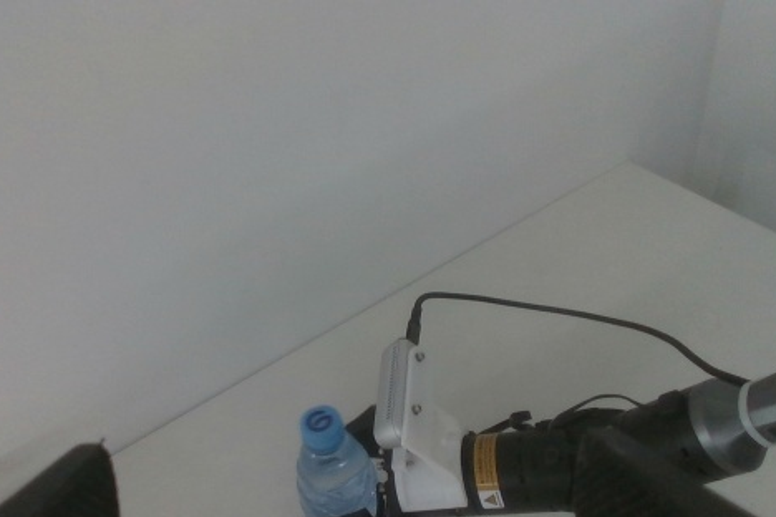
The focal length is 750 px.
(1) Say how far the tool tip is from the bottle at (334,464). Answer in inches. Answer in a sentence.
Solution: The Euclidean distance from the gripper fingertips to the bottle at (334,464) is 16.8 inches.
